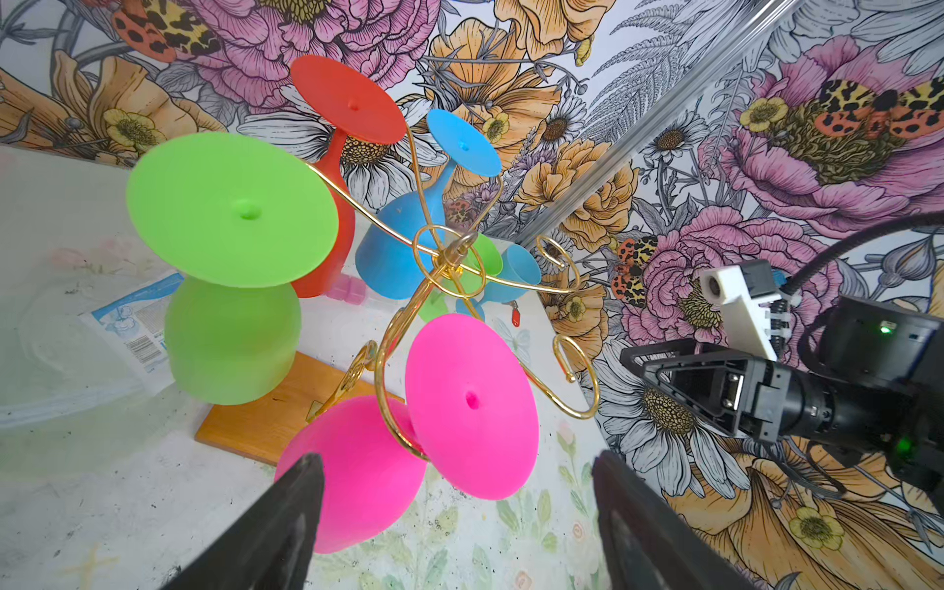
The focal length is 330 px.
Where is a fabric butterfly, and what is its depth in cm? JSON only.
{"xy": [634, 252], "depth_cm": 79.7}
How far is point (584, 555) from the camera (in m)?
0.558
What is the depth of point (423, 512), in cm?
44.6
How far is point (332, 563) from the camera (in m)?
0.364
